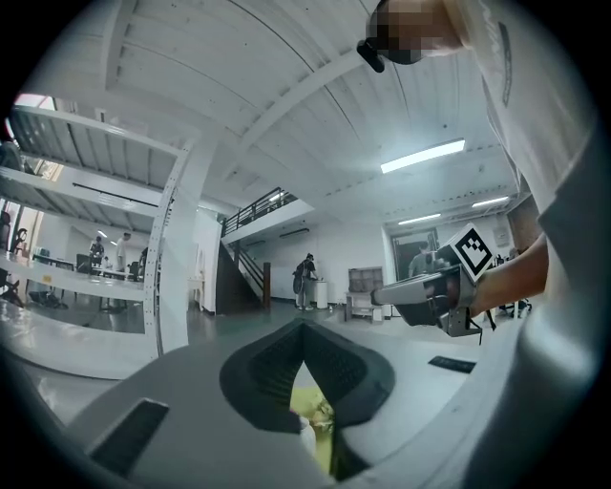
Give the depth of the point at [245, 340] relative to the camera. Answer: 1661 millimetres or so.
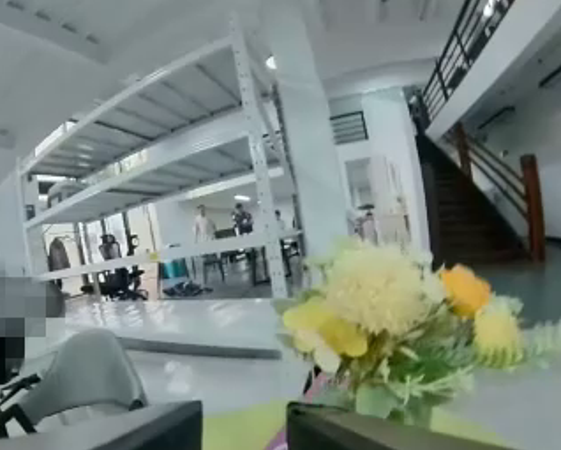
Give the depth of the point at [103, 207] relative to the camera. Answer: 1699 millimetres or so.
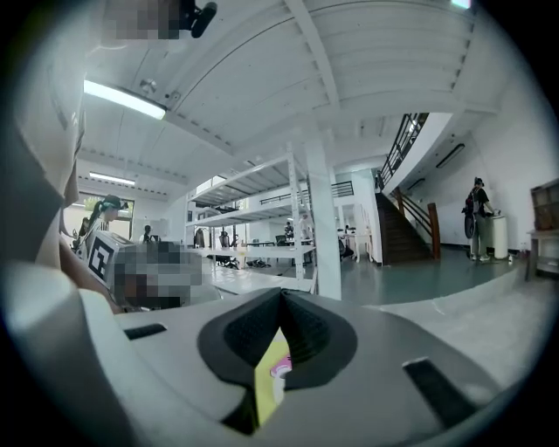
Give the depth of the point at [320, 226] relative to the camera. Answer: 1375 millimetres or so.
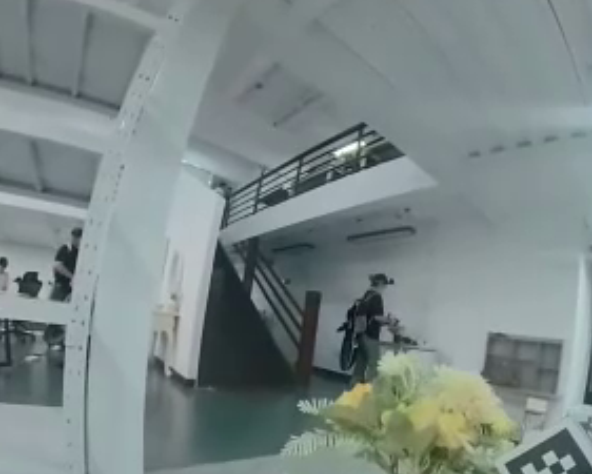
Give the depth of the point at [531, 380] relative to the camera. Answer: 2580 millimetres or so.
